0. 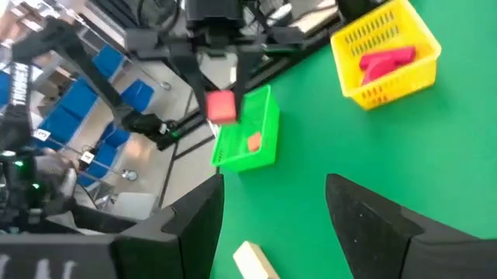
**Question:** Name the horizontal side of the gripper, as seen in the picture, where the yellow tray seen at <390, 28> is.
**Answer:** right

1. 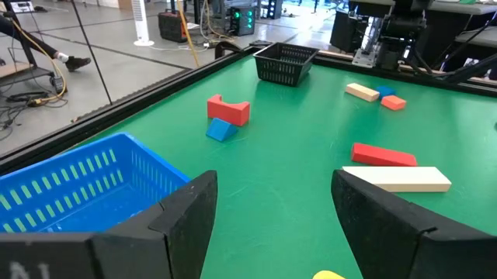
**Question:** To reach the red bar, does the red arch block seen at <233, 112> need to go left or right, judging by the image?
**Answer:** right

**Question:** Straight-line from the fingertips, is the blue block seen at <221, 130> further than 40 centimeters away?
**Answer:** No

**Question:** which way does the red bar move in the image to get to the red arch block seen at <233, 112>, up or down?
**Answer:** up

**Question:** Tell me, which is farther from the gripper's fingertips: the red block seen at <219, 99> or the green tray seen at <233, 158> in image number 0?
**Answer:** green tray

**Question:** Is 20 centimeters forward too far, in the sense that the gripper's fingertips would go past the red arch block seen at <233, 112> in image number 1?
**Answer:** No

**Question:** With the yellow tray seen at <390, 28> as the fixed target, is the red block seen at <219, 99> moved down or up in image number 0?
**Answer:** up

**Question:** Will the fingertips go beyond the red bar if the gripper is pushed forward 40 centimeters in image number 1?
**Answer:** Yes

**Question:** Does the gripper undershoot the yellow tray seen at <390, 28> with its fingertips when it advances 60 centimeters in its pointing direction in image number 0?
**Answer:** No

